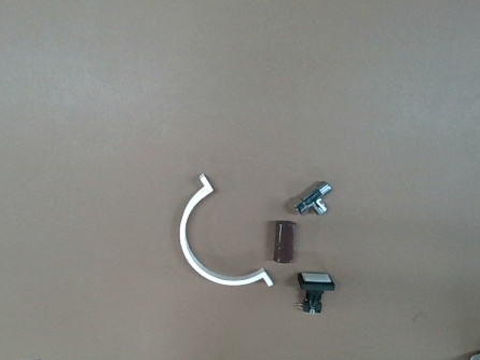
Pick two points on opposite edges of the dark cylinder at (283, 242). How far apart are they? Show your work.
Actual span ≈ 6.2 cm
Opposite edges: (283, 262), (285, 221)
Apparent span = √((285 − 283)² + (262 − 221)²) = 41 px
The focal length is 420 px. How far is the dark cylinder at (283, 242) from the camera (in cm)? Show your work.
Depth = focal length × actual span / apparent span = 420 × 6.2 / 41 = 63.5 cm
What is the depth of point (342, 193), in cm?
63.0
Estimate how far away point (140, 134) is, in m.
0.625
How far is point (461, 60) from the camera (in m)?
0.585
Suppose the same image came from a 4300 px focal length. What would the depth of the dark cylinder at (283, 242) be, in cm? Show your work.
Depth = focal length × actual span / apparent span = 4300 × 6.2 / 41 = 650.2 cm
